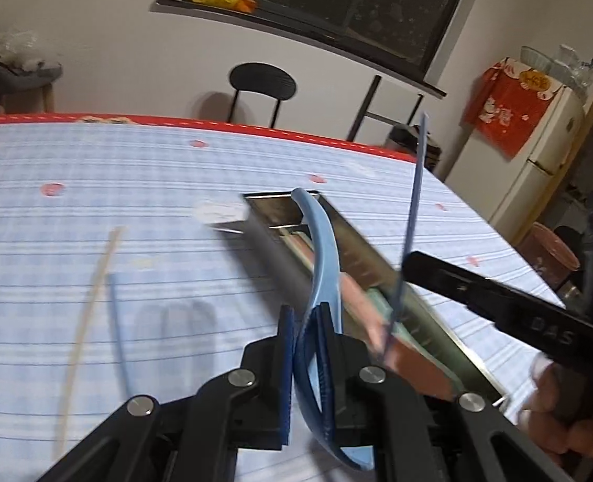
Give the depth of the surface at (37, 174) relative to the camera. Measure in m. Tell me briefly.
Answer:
Roughly 0.268 m from the viewpoint.
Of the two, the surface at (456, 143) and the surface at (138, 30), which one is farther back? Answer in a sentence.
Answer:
The surface at (456, 143) is farther.
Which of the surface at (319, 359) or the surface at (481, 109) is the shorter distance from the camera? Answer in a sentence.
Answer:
I'd say the surface at (319, 359).
